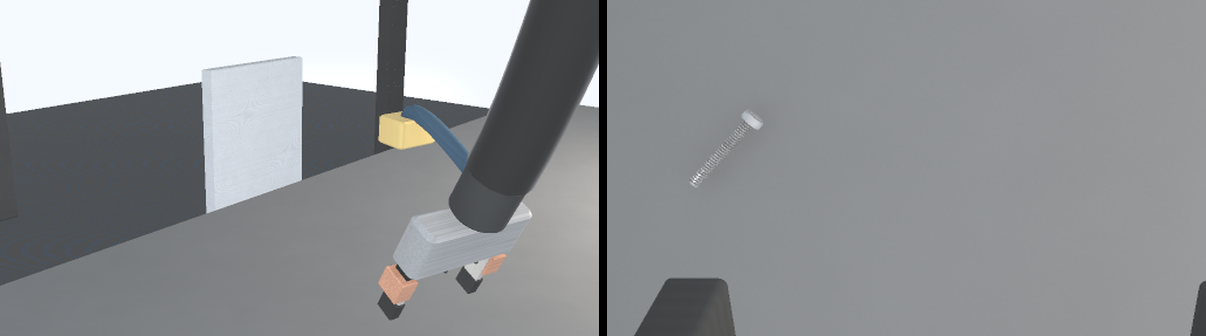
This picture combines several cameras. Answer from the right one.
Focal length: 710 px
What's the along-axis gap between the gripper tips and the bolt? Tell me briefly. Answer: Around 0.064 metres to go.
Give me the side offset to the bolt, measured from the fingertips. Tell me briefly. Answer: 0.061 metres left.
